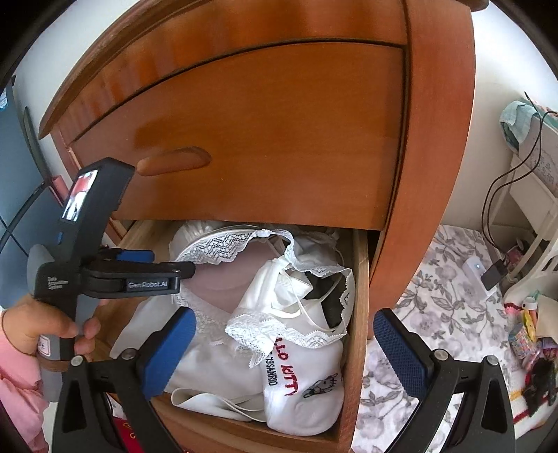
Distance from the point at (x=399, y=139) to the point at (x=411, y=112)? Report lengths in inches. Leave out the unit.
0.9

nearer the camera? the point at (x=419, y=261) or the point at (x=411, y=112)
point at (x=411, y=112)

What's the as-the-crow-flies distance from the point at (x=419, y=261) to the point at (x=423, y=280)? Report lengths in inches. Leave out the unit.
11.9

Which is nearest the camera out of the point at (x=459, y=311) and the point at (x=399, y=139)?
point at (x=399, y=139)

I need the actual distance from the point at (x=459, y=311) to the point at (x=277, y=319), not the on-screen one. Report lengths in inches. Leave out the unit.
17.2

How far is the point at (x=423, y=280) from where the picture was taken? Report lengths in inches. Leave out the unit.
16.1

